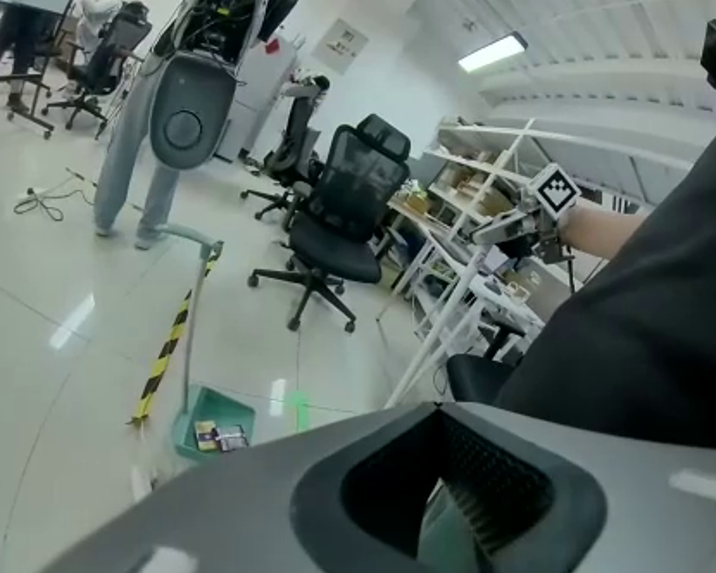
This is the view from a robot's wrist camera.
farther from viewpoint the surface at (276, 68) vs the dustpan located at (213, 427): surface at (276, 68)
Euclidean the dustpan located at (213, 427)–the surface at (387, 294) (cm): 180
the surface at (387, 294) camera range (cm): 238
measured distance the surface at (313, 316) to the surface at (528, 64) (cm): 370
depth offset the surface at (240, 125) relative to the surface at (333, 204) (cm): 119
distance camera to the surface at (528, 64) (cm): 211
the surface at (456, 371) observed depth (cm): 84
